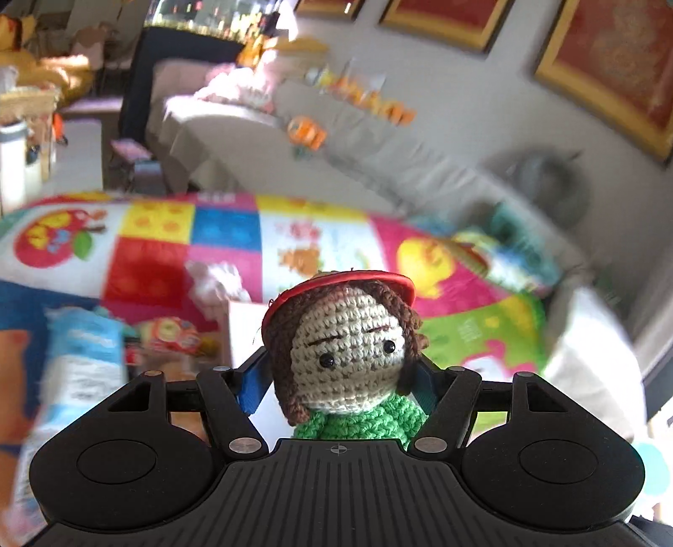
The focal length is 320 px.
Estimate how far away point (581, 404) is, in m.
0.35
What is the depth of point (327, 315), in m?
0.12
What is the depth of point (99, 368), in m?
0.17
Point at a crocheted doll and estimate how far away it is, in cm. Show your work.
Location: (340, 337)
Edge pixels: (271, 359), (416, 359)
Size in pixels = 416 - 271 = 145 px
Actual size ≈ 5.6 cm
Depth = focal length * actual size / size in pixels = 320 * 5.6 / 145 = 12.4 cm
